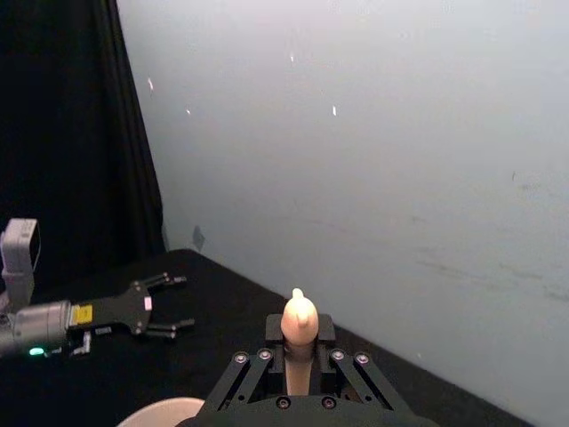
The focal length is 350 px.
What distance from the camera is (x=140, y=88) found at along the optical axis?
3.150ft

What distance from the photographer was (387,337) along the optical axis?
1.760 feet

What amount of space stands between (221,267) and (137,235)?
343 millimetres

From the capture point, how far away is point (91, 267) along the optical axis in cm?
100.5

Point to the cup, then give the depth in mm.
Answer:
(164,412), 376 mm

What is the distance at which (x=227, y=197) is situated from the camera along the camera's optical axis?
0.778m

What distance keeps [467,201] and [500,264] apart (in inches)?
3.11

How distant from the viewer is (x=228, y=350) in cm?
56.2

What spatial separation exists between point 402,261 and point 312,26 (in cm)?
35.4

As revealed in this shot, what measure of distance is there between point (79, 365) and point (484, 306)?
591mm

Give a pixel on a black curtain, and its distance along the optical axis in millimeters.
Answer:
[62,133], 909 millimeters

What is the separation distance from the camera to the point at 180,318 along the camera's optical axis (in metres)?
0.662

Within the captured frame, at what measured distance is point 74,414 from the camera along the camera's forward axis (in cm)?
45.7

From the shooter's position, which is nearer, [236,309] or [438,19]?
[438,19]

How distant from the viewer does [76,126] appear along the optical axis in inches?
36.42

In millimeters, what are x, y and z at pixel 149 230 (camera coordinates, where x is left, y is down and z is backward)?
(401, 52, -1059)

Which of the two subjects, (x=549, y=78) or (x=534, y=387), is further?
(x=534, y=387)

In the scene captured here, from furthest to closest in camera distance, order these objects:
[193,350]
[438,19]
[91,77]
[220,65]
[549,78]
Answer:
1. [91,77]
2. [220,65]
3. [193,350]
4. [438,19]
5. [549,78]

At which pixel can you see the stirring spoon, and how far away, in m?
[300,323], 0.140 m

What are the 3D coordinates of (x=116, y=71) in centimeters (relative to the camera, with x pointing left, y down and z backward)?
(45.1, -38.8, -94.7)
